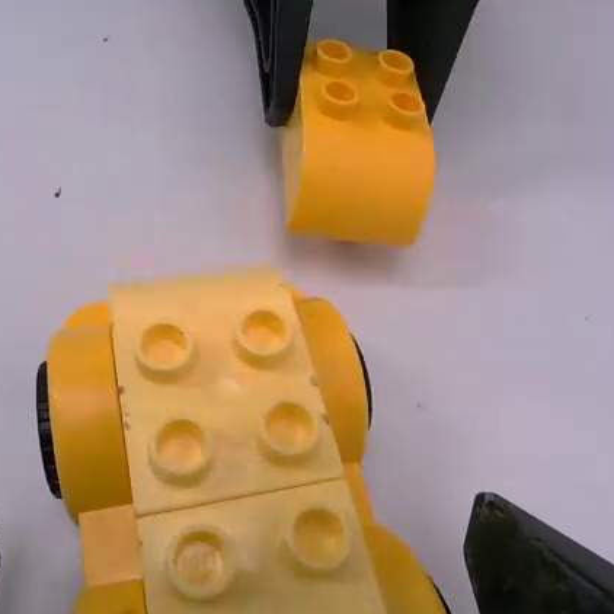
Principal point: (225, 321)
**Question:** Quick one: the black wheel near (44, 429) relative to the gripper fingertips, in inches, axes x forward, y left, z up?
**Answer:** (0.1, 1.3, 0.6)

